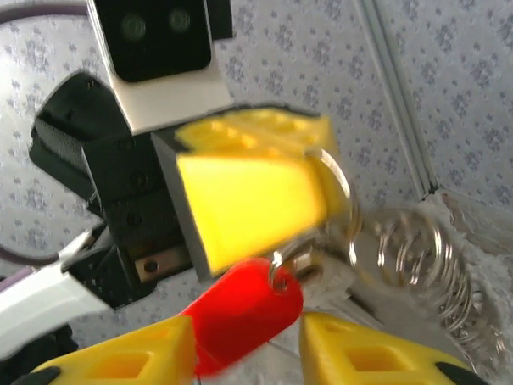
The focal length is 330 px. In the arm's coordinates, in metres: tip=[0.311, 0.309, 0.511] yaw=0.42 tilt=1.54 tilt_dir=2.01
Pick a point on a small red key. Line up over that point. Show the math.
Small red key: at (237, 314)
Where the gripper would land: (246, 329)
Gap right in the image ≈ 0.001 m
Gap up in the image ≈ 0.000 m
Image right, in the arm's axes = (cos(yaw), sin(yaw)) = (cos(0.42), sin(0.42)) = (0.913, 0.408)
Image up, in the arm's axes = (-sin(yaw), cos(yaw)) = (-0.408, 0.913)
Move = gap right * image right + gap up * image up = 0.001 * (0.913, 0.408) + 0.000 * (-0.408, 0.913) = (0.001, 0.000) m
Target = tip + move = (0.311, 0.309) + (0.001, 0.000) = (0.312, 0.309) m
Length of the move = sqrt(0.001^2 + 0.000^2) = 0.001 m
Lined up to begin with (within 0.02 m)? 0.001 < 0.02, so yes
